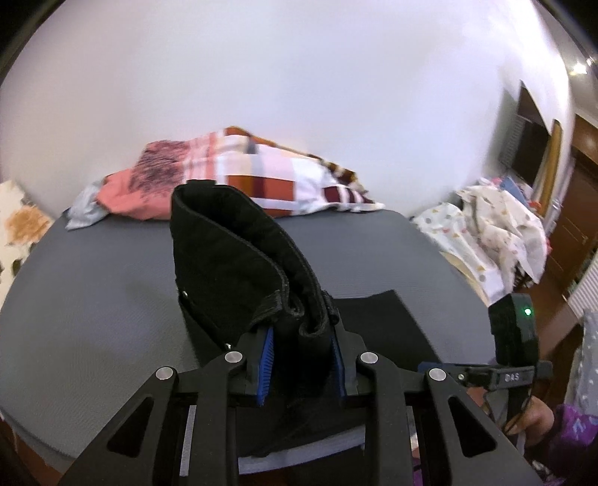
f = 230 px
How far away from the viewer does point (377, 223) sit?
67.3 centimetres.
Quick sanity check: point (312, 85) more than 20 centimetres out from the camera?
Yes.
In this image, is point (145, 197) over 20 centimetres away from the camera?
Yes.
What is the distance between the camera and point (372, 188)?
82.0 centimetres.
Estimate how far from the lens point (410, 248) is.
59.5 centimetres.
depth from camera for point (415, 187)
87.5 centimetres.
